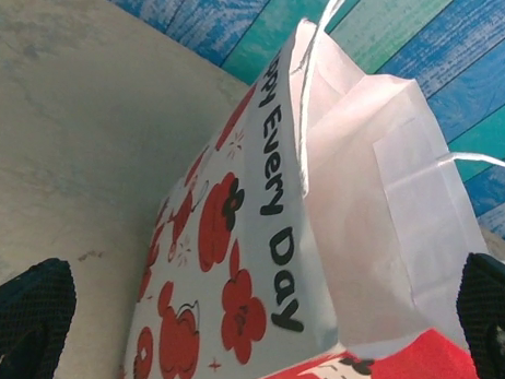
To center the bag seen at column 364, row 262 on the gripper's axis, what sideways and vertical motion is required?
7.0 cm to the right, 14.7 cm down.
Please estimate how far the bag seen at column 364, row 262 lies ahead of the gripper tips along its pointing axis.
Approximately 15.7 cm.
